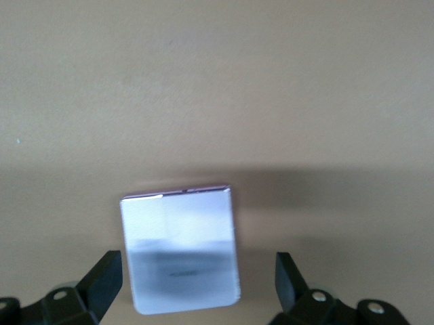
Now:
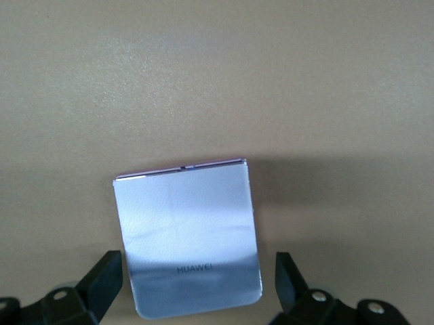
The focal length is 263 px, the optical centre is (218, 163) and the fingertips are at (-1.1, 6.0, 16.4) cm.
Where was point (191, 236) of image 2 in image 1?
[182, 248]
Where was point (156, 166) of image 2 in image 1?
[155, 188]
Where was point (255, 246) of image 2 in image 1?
[233, 258]
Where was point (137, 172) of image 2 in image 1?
[140, 194]
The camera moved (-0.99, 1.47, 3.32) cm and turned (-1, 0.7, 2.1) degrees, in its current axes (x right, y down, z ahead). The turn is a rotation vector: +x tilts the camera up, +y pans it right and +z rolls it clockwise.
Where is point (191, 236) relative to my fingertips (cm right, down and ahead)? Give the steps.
In image 1: (182, 248)
Lens distortion: small
Corrected for the turn = (182, 248) rotated by (1, -0.7, -2.1) degrees = (182, 244)
Disparity in x = 182 - 191 = -9 px, too small to triangulate
Depth ≈ 14.0 cm
Right of the camera = (x - centre x) * depth / focal length = (191 - 218) * 14.0 / 263 = -1.4 cm
Down from the camera = (y - centre y) * depth / focal length = (236 - 163) * 14.0 / 263 = 3.9 cm
From the fingertips = (right, down, depth) - fingertips = (-1.4, 3.9, 14.0) - (-1.1, 6.0, 16.4) = (-0.3, -2.1, -2.4) cm
Between the fingers? no
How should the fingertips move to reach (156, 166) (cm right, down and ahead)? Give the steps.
In image 1: (155, 188)
Lens distortion: small
Corrected for the turn = (155, 188) rotated by (1, -0.7, -2.1) degrees = (153, 186)
Disparity in y = 186 - 166 = 20 px
Pixels from centre = 186 - 163 = 23 px
Depth = (focal length * move down - pixels from centre * move ahead) / disparity = (263 * 1.47 - 23 * 3.32) / 20 = (386.61 - 76.36) / 20 = 310.25 / 20 = 15.5 cm
Right of the camera = (x - centre x) * depth / focal length = (156 - 218) * 15.5 / 263 = -3.7 cm
Down from the camera = (y - centre y) * depth / focal length = (166 - 163) * 15.5 / 263 = 0.2 cm
From the fingertips = (right, down, depth) - fingertips = (-3.7, 0.2, 15.5) - (-1.1, 6.0, 16.4) = (-2.6, -5.8, -0.9) cm
Between the fingers? no
